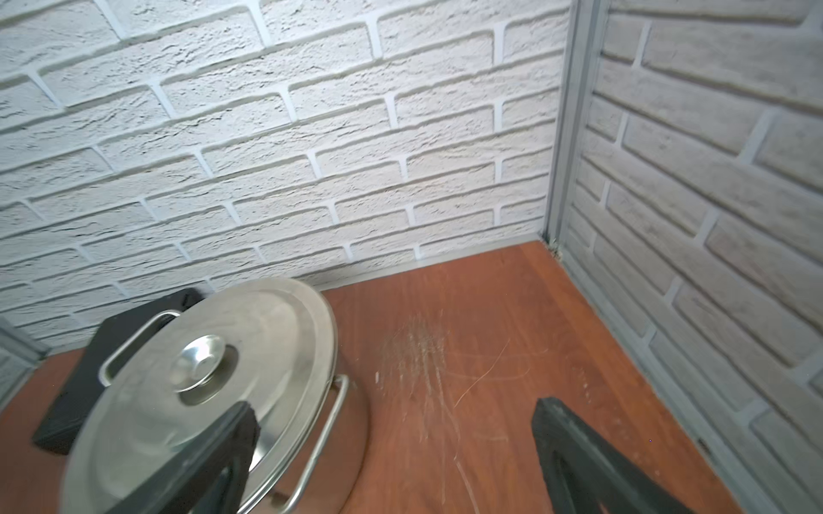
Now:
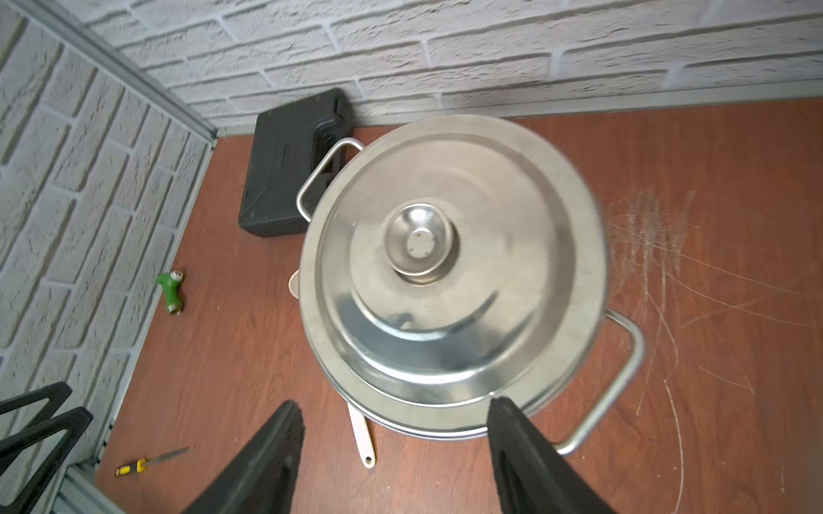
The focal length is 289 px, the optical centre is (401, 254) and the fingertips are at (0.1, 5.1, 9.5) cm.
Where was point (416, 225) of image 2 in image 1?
[203, 354]
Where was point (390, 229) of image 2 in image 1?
[178, 361]
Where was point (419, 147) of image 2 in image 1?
[222, 303]
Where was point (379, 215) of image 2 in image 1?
[172, 354]
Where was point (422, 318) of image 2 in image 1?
[190, 429]
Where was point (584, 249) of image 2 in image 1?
[320, 340]
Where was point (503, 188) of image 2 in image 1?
[272, 314]
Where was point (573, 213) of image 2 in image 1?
[315, 319]
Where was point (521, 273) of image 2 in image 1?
[273, 364]
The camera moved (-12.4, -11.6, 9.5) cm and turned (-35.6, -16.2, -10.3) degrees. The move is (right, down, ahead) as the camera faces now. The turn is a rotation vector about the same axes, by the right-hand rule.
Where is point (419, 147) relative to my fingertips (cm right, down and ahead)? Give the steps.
Match in image 1: (222, 303)
Lens distortion: small
Corrected for the turn = (222, 303) rotated by (35.6, 16.2, 10.3) degrees = (319, 91)
Parallax in x = 319 - 419 = -100 px
Pixels from centre = 319 - 401 = -82 px
Depth = (focal length * move right - pixels from centre * move ahead) / parallax = (289 * (-12.4) - (-82) * 9.5) / (-100) = (-3583.6 - (-779)) / (-100) = -2804.6 / (-100) = 28.0 cm
Right of the camera ~ 1.7 cm
Down from the camera ~ -9.7 cm
Offset = (right, down, depth) - fingertips = (1.7, -9.7, 28.0) - (0.1, 5.1, 9.5) = (1.6, -14.8, 18.5) cm
Between the fingers? no
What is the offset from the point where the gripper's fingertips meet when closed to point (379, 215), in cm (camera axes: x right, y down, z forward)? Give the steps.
Match in image 1: (172, 354)
Lens distortion: small
Corrected for the turn = (172, 354) rotated by (35.6, 16.2, 10.3) degrees = (284, 136)
Parallax in x = 284 - 379 = -95 px
Pixels from centre = 284 - 401 = -117 px
Depth = (focal length * move right - pixels from centre * move ahead) / parallax = (289 * (-12.4) - (-117) * 9.5) / (-95) = (-3583.6 - (-1111.5)) / (-95) = -2472.1 / (-95) = 26.0 cm
Right of the camera ~ -2.0 cm
Down from the camera ~ -3.3 cm
Offset = (right, down, depth) - fingertips = (-2.0, -3.3, 26.0) - (0.1, 5.1, 9.5) = (-2.1, -8.4, 16.5) cm
Between the fingers? no
